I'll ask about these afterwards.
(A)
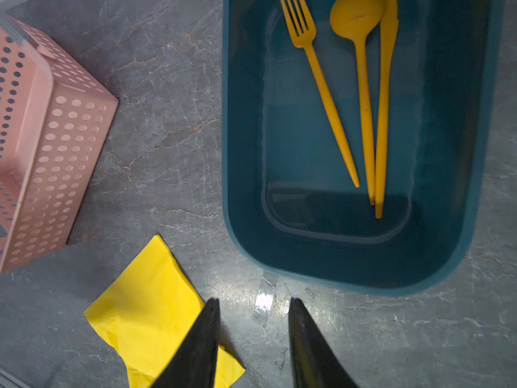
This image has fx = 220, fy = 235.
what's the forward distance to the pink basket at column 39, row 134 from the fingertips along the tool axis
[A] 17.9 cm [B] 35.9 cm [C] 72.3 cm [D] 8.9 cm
A

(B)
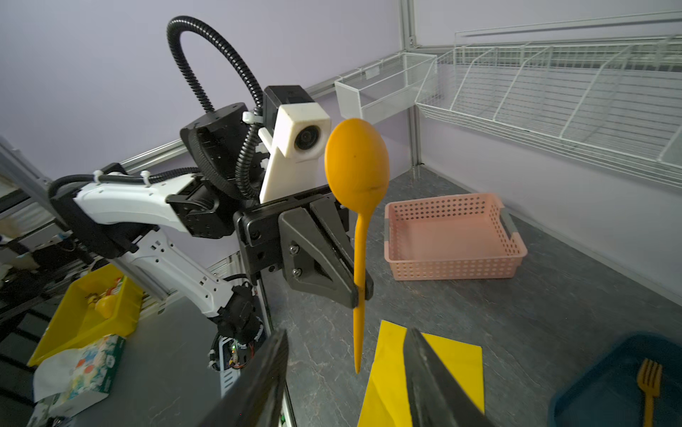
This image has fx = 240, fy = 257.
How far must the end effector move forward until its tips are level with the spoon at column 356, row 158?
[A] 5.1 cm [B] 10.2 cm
A

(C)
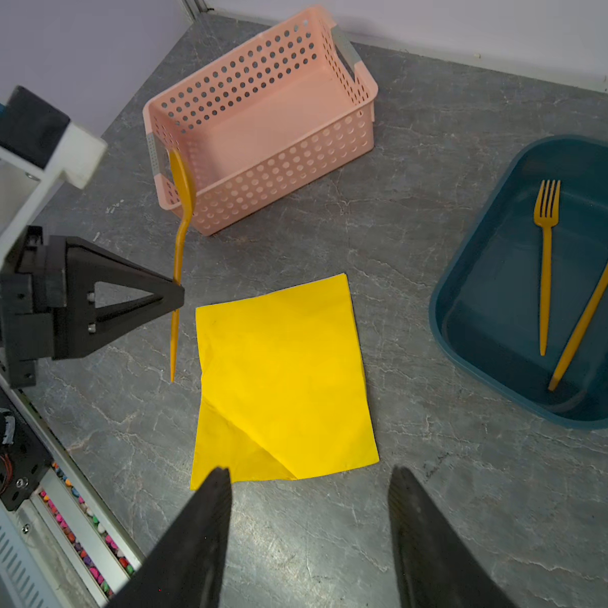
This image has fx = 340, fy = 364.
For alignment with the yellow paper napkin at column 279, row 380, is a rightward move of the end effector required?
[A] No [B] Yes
A

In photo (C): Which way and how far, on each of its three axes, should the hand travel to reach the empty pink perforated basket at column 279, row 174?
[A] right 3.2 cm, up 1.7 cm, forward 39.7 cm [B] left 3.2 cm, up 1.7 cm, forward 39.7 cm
B

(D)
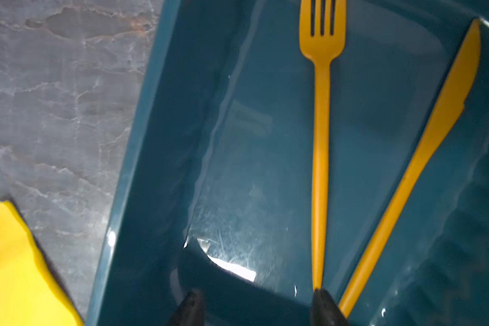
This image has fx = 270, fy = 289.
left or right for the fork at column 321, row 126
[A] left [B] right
B

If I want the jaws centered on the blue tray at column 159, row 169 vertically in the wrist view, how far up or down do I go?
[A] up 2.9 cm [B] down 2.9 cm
A

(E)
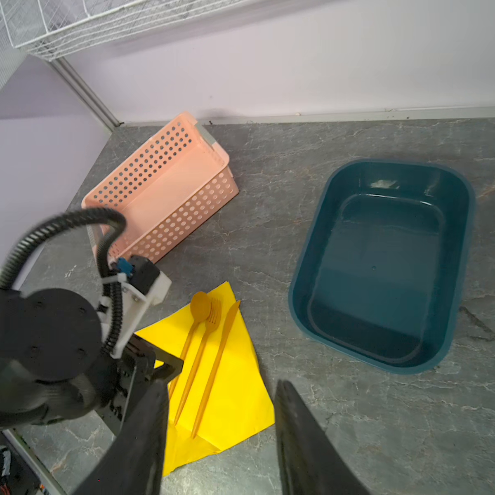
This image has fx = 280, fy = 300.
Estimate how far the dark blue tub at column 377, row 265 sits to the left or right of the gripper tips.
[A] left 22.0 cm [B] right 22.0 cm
B

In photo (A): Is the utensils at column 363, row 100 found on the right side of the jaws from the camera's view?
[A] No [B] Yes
B

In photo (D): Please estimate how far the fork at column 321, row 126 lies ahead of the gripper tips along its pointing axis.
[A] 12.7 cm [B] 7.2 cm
B

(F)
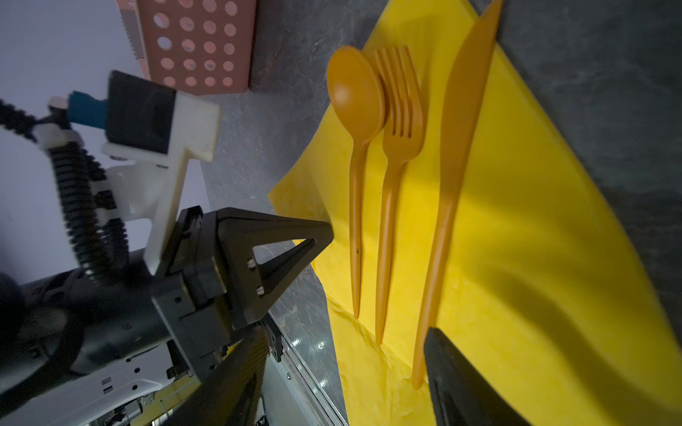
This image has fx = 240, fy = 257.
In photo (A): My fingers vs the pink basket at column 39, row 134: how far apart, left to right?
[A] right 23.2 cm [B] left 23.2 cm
B

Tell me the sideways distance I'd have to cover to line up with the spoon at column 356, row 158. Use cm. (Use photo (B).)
Right 0.7 cm

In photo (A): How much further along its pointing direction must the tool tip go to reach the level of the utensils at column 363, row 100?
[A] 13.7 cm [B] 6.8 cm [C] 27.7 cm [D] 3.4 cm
A

